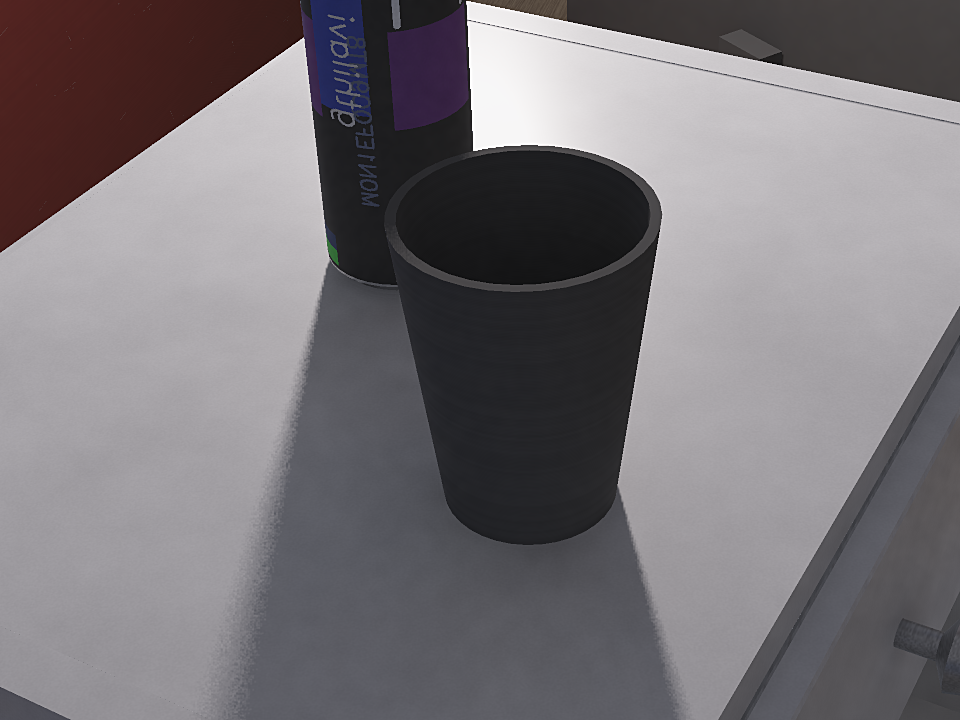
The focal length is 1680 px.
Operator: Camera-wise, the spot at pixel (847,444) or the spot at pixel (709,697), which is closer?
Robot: The spot at pixel (709,697)
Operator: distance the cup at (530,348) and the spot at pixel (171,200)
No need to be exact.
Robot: 25 cm
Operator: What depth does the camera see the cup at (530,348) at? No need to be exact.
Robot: 42 cm
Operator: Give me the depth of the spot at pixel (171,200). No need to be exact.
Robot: 63 cm
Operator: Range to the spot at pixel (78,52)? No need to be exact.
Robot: 165 cm
